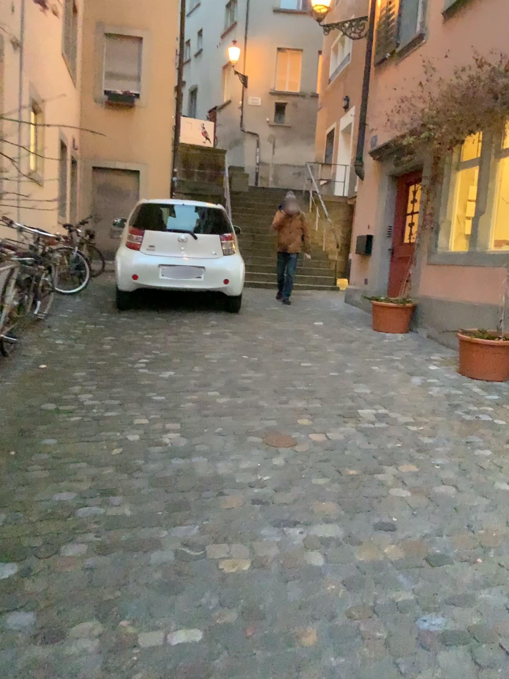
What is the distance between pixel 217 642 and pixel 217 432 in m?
1.70

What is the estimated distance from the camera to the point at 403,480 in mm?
2822

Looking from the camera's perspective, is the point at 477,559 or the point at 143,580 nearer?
the point at 143,580

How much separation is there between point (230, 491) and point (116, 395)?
1.56 metres

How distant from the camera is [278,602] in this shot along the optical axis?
6.16ft

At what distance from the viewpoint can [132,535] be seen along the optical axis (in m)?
2.23

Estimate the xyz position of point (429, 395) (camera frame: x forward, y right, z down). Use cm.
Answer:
(427, 133, 48)

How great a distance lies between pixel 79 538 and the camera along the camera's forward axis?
220 cm

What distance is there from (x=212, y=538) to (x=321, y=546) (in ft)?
1.41

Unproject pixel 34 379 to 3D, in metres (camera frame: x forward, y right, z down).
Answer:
(4.13, -1.61, 0.35)

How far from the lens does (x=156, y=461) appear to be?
2910mm

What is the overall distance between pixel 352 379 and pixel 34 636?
3.27m

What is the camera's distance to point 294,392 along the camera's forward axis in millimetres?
4176

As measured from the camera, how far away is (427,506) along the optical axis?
257cm

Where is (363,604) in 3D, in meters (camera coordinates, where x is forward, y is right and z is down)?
(1.89, 0.37, 0.91)

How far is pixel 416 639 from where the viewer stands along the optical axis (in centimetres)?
175

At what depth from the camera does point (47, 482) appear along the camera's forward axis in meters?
2.64

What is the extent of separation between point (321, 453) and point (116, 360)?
7.50 feet

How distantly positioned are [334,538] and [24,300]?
3.47m
